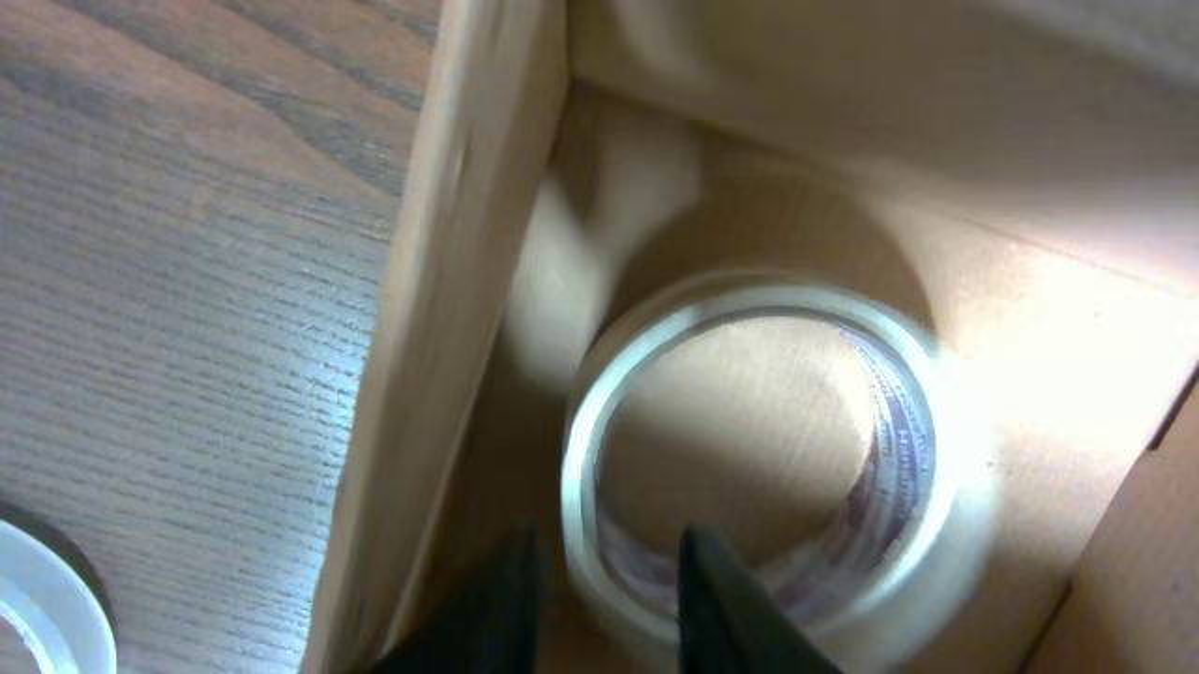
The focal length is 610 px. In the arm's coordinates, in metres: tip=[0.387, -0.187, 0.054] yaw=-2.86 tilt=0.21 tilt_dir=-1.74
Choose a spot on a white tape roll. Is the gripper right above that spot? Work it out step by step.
White tape roll: at (872, 583)
Going straight down, the gripper lands at: (582, 443)
Offset right in the image ≈ 0.072 m
Offset up in the image ≈ -0.040 m
Image right, in the arm's axes = (cos(yaw), sin(yaw)) = (cos(-2.86), sin(-2.86)) = (-0.961, -0.278)
Image up, in the arm's axes = (-sin(yaw), cos(yaw)) = (0.278, -0.961)
Move = offset right * image right + offset up * image up = 0.072 * (-0.961, -0.278) + (-0.040) * (0.278, -0.961) = (-0.080, 0.018) m
New position = tip + move = (0.387, -0.187) + (-0.080, 0.018) = (0.307, -0.169) m
Distance to move = sqrt((-0.080)^2 + 0.018^2) = 0.082 m
Lined up (within 0.02 m)? 0.082 >= 0.02, so no
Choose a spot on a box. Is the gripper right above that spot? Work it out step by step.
Box: at (930, 150)
Going straight down, the gripper lands at: (582, 443)
Offset right in the image ≈ 0.083 m
Offset up in the image ≈ 0.063 m
Image right, in the arm's axes = (cos(yaw), sin(yaw)) = (cos(-2.86), sin(-2.86)) = (-0.961, -0.278)
Image up, in the arm's axes = (-sin(yaw), cos(yaw)) = (0.278, -0.961)
Move = offset right * image right + offset up * image up = 0.083 * (-0.961, -0.278) + 0.063 * (0.278, -0.961) = (-0.062, -0.084) m
New position = tip + move = (0.387, -0.187) + (-0.062, -0.084) = (0.325, -0.271) m
Distance to move = sqrt((-0.062)^2 + (-0.084)^2) = 0.104 m
Lined up (within 0.02 m)? 0.104 >= 0.02, so no
